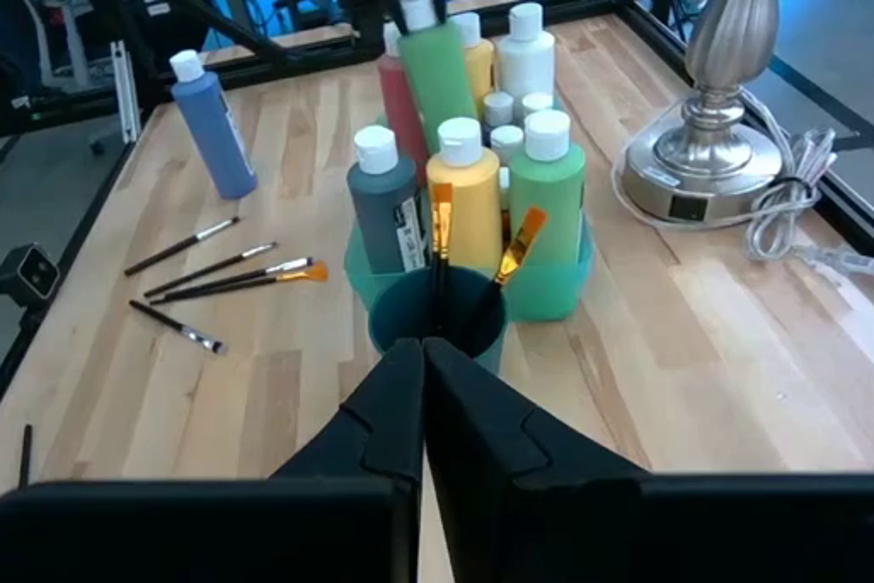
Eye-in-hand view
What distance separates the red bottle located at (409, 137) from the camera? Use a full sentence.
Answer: Measured from the camera, the red bottle located at (409, 137) is 54.9 cm away.
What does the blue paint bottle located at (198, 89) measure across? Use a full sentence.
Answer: The width of the blue paint bottle located at (198, 89) is 4.8 cm.
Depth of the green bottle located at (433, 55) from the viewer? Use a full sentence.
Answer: Seen from the camera, the green bottle located at (433, 55) lies at a depth of 43.2 cm.
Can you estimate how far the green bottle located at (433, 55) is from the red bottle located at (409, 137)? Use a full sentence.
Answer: The estimated distance from the green bottle located at (433, 55) to the red bottle located at (409, 137) is 12.3 cm.
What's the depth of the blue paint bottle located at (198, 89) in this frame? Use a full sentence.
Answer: The distance from the camera to the blue paint bottle located at (198, 89) is 55.6 cm.
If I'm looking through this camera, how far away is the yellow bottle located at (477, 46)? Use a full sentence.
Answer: The yellow bottle located at (477, 46) has a depth from the camera of 48.9 cm.
